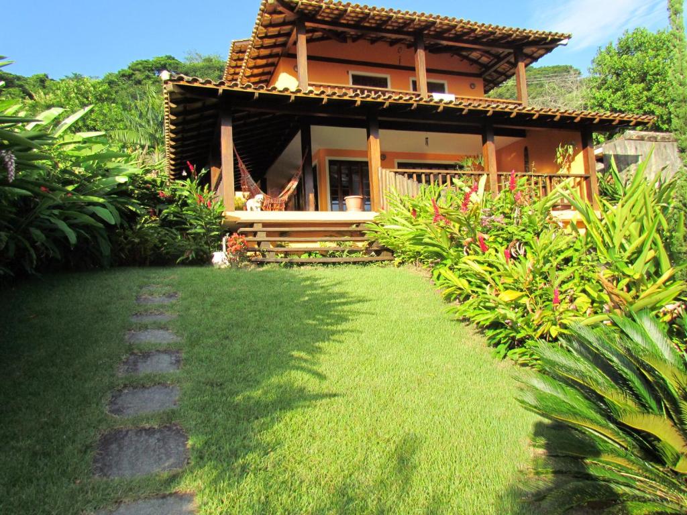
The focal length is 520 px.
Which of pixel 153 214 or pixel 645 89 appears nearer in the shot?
pixel 153 214

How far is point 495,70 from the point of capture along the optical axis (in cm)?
1463

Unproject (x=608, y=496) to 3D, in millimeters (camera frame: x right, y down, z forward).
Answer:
(1215, 1096, 2361)

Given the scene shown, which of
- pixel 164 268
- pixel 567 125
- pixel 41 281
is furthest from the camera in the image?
pixel 567 125

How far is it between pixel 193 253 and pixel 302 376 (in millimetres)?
5064

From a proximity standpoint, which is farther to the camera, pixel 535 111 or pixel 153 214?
pixel 535 111

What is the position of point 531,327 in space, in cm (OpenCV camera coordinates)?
(160, 60, 438)

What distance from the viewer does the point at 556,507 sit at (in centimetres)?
251

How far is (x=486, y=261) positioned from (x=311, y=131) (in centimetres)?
839

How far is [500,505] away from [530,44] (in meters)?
12.3

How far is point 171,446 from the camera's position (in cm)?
312

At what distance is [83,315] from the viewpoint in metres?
5.26

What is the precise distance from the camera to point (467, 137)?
13.9m

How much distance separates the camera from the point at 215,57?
48188 millimetres

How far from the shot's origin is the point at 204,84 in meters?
8.70

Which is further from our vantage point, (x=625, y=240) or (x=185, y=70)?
(x=185, y=70)

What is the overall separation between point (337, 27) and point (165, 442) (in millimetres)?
9851

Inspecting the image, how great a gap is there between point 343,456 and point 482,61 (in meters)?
13.9

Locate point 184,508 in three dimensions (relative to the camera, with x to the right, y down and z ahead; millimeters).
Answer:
(-785, 1243, 2551)

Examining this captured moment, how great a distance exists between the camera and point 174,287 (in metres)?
6.66

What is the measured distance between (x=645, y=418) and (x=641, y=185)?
221 centimetres

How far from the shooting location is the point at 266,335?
493cm

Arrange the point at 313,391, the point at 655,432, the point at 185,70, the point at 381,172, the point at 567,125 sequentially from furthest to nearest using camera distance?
1. the point at 185,70
2. the point at 567,125
3. the point at 381,172
4. the point at 313,391
5. the point at 655,432
